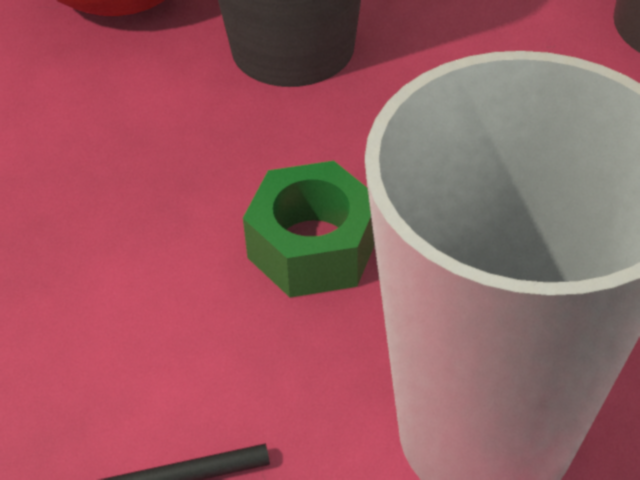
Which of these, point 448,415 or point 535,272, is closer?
point 448,415

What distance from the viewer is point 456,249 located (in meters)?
0.29

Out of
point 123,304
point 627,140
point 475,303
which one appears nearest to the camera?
point 475,303

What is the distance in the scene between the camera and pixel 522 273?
0.983 ft

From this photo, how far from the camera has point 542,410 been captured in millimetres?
249

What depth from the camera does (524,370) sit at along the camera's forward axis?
23.3cm

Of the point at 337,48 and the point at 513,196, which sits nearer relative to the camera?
the point at 513,196

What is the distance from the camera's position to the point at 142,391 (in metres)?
0.33

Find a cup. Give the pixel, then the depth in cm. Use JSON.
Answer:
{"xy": [517, 210], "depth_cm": 28.5}

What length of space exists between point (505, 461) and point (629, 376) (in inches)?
2.89

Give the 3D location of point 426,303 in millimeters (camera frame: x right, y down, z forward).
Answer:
(22, 13, 228)

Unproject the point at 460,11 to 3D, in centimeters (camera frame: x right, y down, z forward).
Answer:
(5.7, -9.3, 44.3)

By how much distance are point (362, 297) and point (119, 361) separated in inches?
3.12

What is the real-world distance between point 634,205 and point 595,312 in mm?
52

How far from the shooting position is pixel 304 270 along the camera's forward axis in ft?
1.11

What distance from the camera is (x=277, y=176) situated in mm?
356

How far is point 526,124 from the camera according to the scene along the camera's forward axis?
265 mm

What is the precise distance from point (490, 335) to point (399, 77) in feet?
0.69
